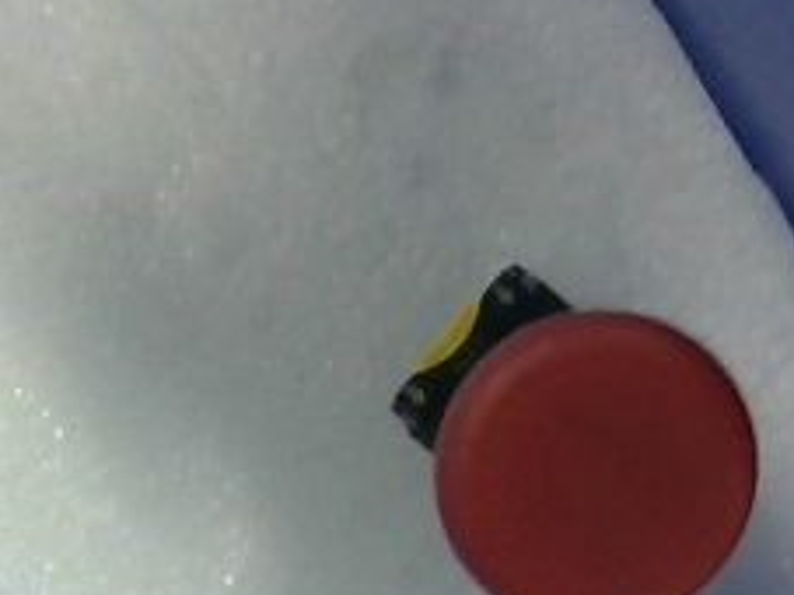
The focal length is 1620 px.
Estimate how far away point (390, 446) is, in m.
0.269
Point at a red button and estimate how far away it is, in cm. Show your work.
Position in the image: (596, 442)
Edge pixels: (481, 583), (709, 355)
Size in the image = sqrt((709 - 481)^2 + (583 - 355)^2) = 322 px
Real size: about 3.7 cm
Depth = focal length * real size / size in the image = 1620 * 3.7 / 322 = 18.6 cm
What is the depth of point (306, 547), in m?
0.273
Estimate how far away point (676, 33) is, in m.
0.253
